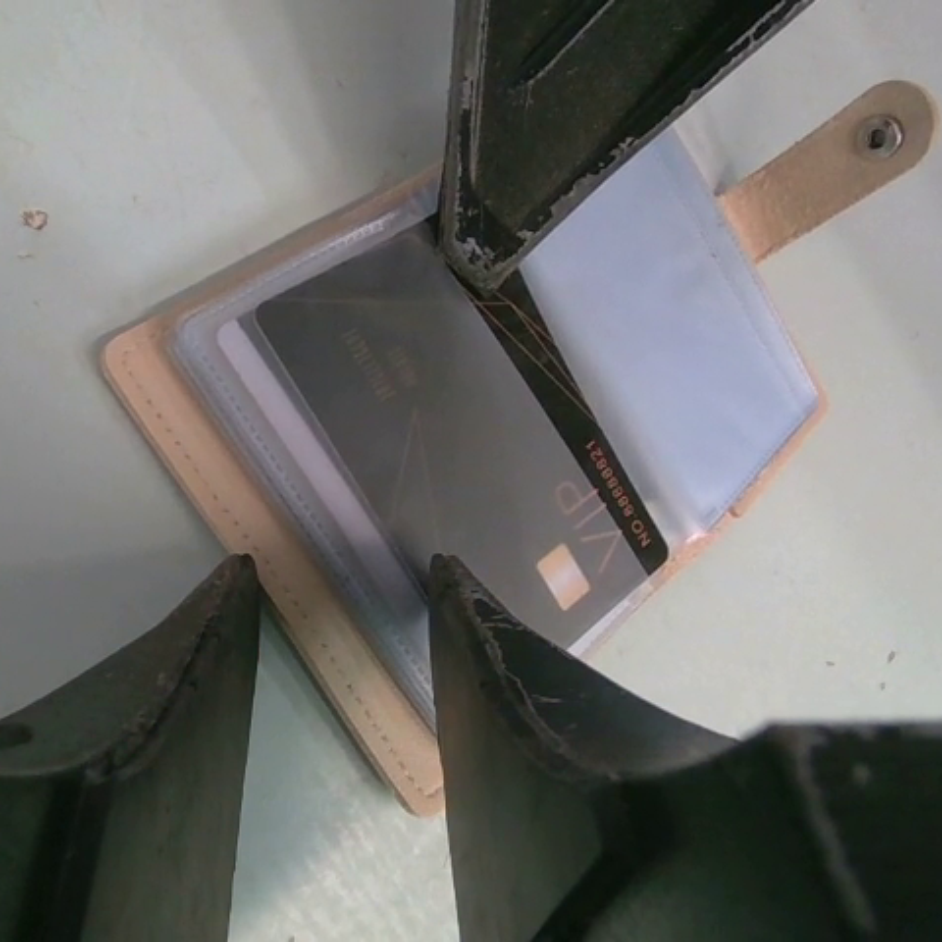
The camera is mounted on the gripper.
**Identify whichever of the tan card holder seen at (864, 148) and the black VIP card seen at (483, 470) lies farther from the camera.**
the tan card holder

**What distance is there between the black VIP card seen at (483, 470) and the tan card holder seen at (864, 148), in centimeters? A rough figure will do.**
12 cm

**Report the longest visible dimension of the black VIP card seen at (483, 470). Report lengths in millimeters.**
87 mm

